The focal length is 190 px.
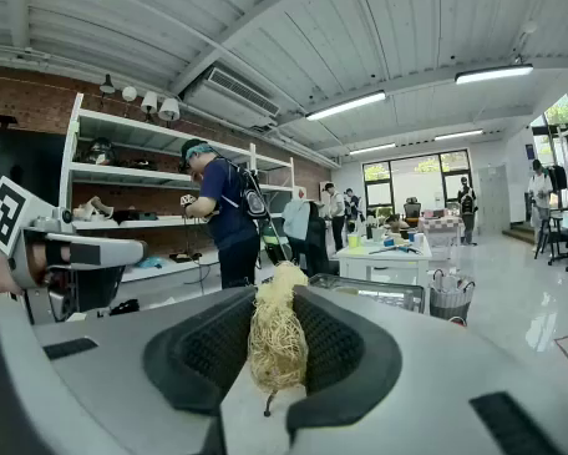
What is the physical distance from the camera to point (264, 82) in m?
2.178

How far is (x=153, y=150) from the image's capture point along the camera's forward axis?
5.949ft

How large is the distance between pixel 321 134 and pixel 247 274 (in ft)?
13.398

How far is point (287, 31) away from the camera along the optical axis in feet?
4.277

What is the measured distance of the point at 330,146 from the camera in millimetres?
4560

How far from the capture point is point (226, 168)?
1.094 m

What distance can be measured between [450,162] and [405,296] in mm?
5532

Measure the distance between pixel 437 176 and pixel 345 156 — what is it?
280.7 centimetres

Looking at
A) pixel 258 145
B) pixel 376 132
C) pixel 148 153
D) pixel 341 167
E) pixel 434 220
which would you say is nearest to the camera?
pixel 148 153

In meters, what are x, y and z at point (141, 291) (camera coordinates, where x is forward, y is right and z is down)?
(1.689, -1.477, 0.725)

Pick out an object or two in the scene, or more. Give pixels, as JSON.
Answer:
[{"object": "straw-coloured scrubber", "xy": [277, 340]}]

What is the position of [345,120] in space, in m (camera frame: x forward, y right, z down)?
(3.442, 1.333, -2.214)

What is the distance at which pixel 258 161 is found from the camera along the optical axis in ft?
8.826

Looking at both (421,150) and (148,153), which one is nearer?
(148,153)

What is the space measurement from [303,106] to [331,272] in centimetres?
276.2

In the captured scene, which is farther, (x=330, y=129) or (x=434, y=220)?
(x=330, y=129)

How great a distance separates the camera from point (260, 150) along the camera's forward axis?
135.22 inches

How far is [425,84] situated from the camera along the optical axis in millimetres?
1768
